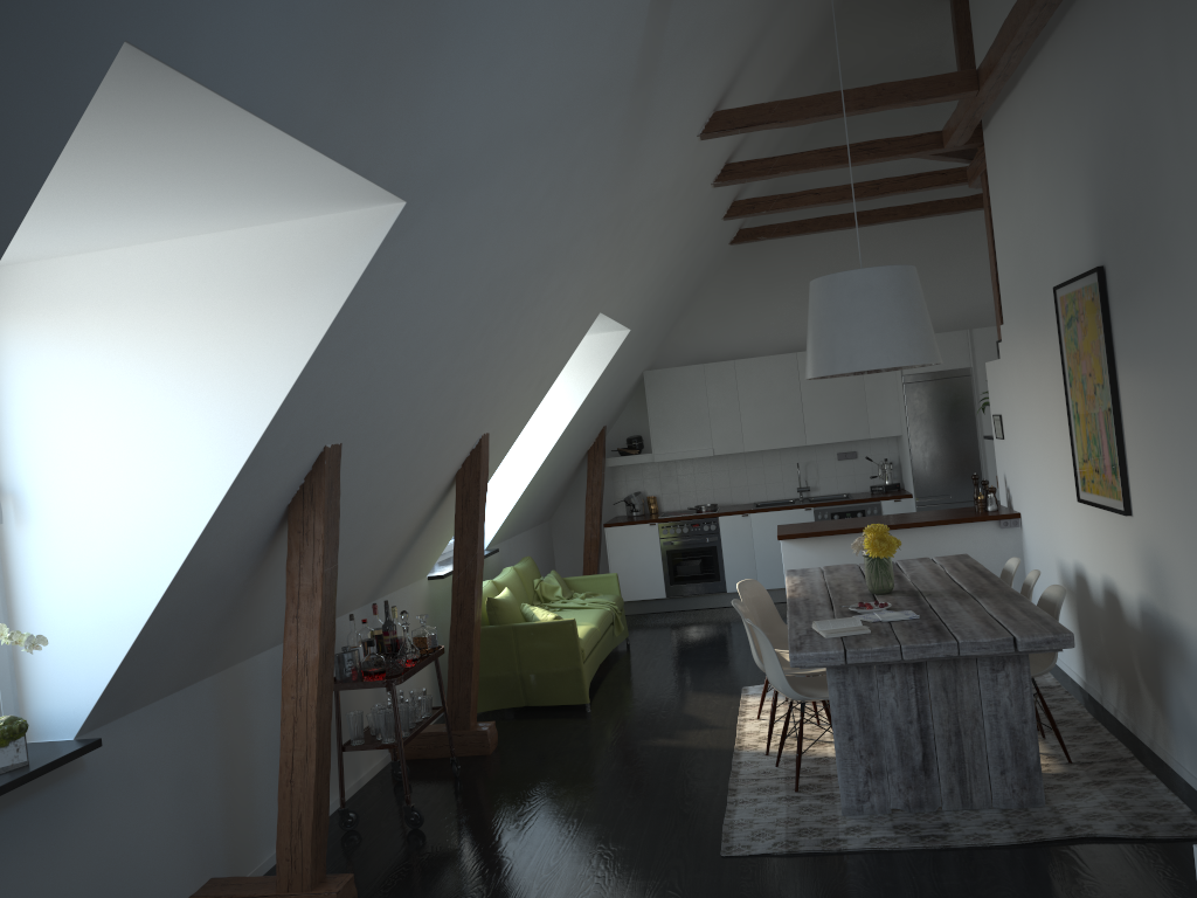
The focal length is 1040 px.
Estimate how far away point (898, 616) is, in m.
4.83
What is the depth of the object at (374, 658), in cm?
505.5
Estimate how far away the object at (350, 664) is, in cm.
509.1
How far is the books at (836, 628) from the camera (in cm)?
468.1
